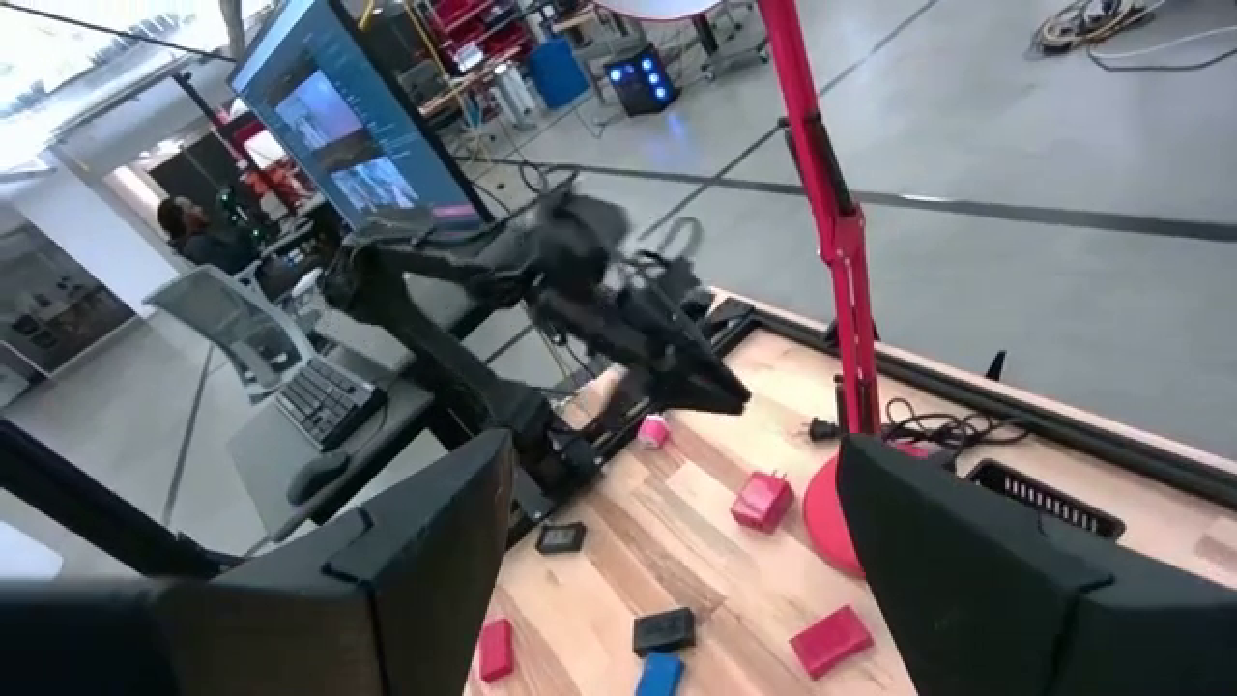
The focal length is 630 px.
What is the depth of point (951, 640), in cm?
7.5
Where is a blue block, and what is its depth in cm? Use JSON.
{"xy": [663, 666], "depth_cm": 59.4}
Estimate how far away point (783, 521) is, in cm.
66.8
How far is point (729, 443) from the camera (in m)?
0.793
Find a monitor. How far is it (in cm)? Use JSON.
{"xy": [333, 107], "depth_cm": 106.6}
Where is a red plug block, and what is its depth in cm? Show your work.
Location: (835, 638)
Edge pixels: (801, 660), (860, 623)
Apparent size = sqrt((860 - 801)^2 + (660 - 623)^2) = 70 px
Physical size: about 6.0 cm
Depth = focal length * physical size / apparent size = 630 * 6.0 / 70 = 54.0 cm
